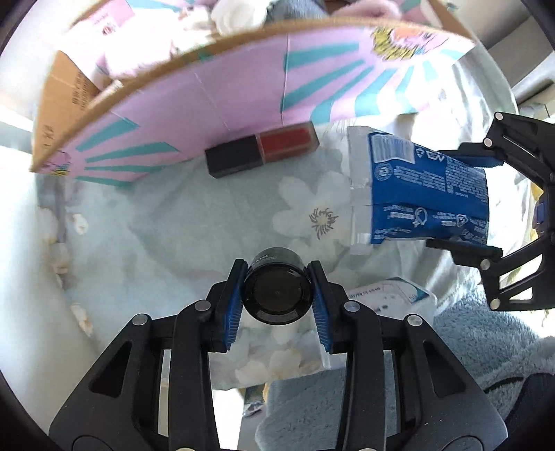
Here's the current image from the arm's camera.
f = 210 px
What is the distance between the camera and the surface at x=134, y=217, in centimetres?
Answer:
19.3
At what distance from the camera does the surface at x=355, y=315 appear, in centimetres?
Answer:
6.9
Does the surface at x=368, y=369 lie beyond 8cm of the camera?
Answer:
No.
